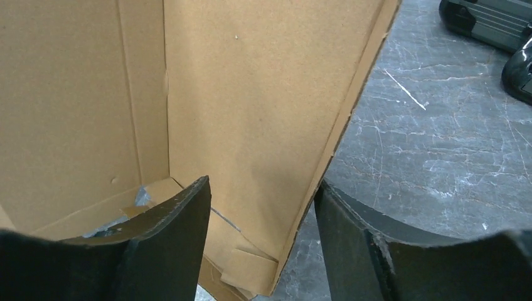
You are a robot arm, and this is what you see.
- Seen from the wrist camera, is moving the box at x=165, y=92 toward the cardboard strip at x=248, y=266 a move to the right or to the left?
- Right
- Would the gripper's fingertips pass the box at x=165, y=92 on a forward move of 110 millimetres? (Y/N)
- Y
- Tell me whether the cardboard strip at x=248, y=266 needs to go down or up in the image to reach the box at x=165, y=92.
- Up
